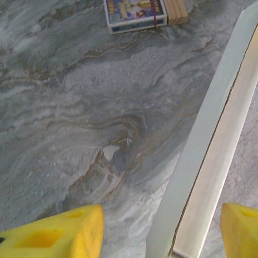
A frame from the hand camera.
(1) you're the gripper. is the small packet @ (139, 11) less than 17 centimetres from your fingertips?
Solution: No
